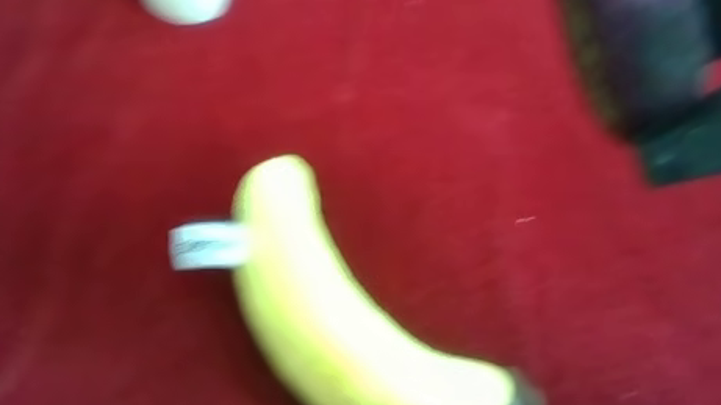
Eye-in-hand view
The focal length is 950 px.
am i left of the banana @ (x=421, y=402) Yep.
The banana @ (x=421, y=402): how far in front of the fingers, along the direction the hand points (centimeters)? 24.0 centimeters.
